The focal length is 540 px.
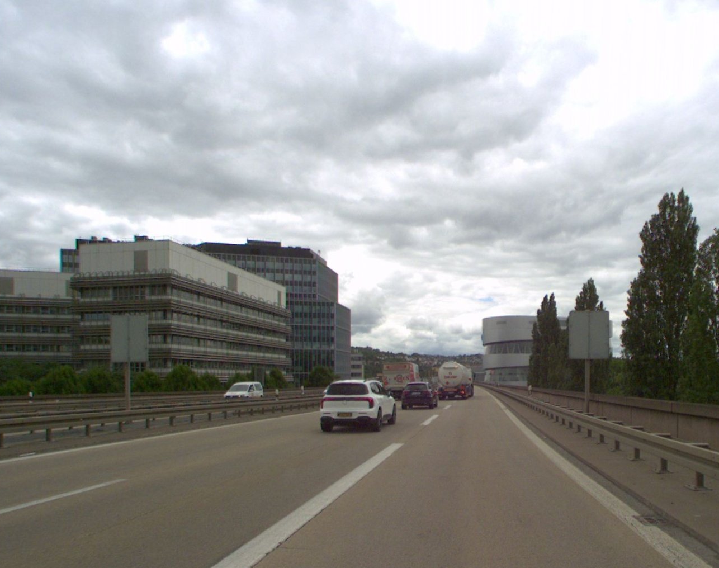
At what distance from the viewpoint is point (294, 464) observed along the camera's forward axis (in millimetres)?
10143

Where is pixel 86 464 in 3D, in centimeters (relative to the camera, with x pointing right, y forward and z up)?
(-494, 1070, -336)

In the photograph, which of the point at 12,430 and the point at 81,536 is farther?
the point at 12,430

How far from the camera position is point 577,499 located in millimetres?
6239

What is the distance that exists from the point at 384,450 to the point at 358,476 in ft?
11.3

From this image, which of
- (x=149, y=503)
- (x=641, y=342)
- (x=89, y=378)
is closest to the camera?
(x=149, y=503)

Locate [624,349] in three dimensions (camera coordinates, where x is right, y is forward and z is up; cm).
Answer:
(2245, 4264, -518)

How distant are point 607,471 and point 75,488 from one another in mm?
7963

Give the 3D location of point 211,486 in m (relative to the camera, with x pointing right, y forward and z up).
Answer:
(-2.14, 8.15, -2.96)

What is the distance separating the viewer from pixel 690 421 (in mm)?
8626

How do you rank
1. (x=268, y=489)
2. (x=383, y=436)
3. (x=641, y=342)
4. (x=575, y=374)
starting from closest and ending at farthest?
(x=268, y=489) → (x=383, y=436) → (x=641, y=342) → (x=575, y=374)

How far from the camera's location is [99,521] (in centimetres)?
616

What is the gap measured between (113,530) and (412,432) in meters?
11.4

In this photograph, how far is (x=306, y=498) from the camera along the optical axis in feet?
22.8

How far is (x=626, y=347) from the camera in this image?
4177 centimetres

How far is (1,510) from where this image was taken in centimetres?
694

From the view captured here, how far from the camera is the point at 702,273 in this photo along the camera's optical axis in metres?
32.1

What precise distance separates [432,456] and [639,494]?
5.02 metres

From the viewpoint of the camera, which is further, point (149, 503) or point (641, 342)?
point (641, 342)

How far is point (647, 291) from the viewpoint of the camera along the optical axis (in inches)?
1626

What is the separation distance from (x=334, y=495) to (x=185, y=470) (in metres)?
3.71

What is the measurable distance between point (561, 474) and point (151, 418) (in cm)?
1385

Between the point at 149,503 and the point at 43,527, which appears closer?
the point at 43,527
